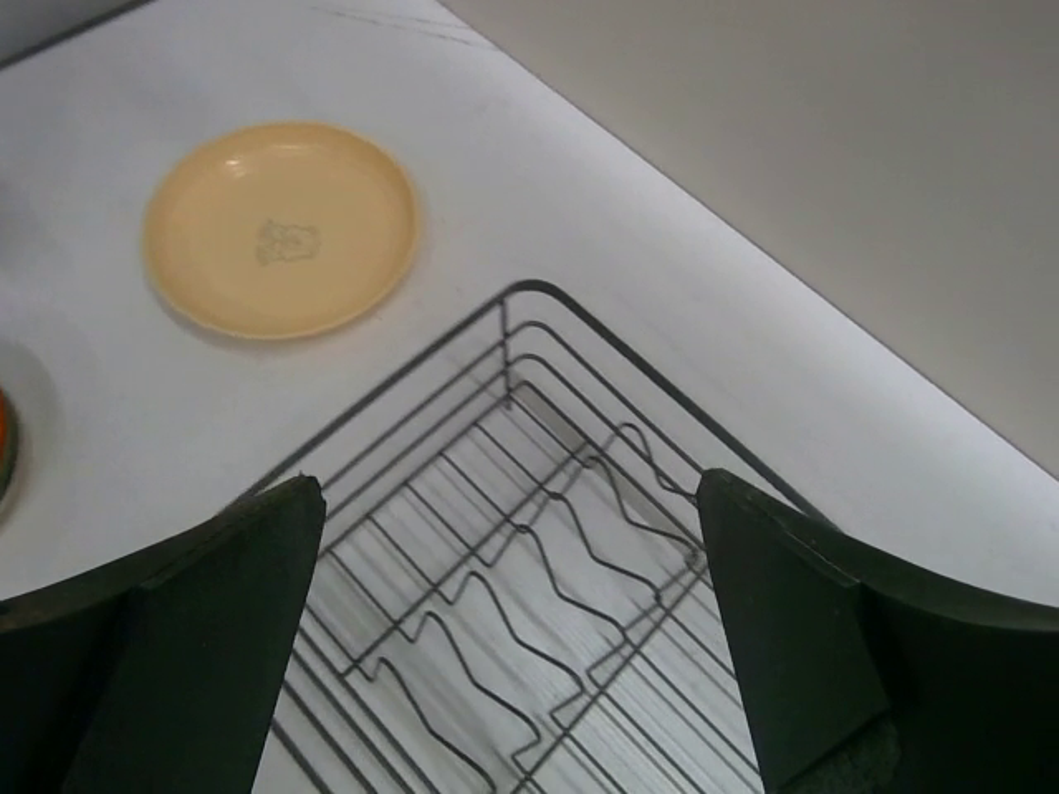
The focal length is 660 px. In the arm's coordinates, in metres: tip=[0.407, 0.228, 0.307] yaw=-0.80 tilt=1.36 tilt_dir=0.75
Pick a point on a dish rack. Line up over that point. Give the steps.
Dish rack: at (513, 632)
Going straight down, the gripper lands at: (477, 647)
Error right in the picture ≈ 0.022 m
Error up in the picture ≈ 0.008 m
Picture right, in the arm's axes = (cos(yaw), sin(yaw)) = (cos(-0.80), sin(-0.80)) = (0.697, -0.717)
Picture up, in the arm's axes = (-sin(yaw), cos(yaw)) = (0.717, 0.697)
Move = error right × picture right + error up × picture up = 0.022 × (0.697, -0.717) + 0.008 × (0.717, 0.697) = (0.021, -0.010) m
Target = tip + move = (0.407, 0.228) + (0.021, -0.010) = (0.428, 0.218) m
Length of the move = √(0.021² + (-0.010)²) = 0.023 m
Lined up to begin with (within 0.02 m)? 0.023 ≥ 0.02, so no
